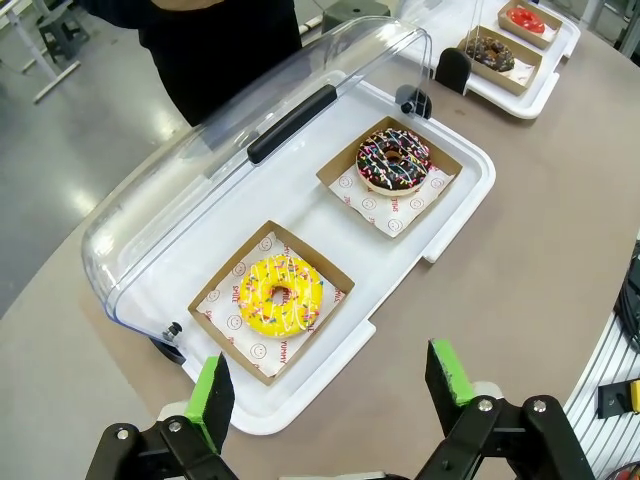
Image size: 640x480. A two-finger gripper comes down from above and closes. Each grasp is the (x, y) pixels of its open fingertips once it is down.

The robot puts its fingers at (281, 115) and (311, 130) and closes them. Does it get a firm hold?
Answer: Yes

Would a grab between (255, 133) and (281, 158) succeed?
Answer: Yes

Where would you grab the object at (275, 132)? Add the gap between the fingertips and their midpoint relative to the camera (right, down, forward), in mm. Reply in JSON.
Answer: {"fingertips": [[288, 101], [330, 125]], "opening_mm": 53, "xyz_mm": [-8, -106, 278]}

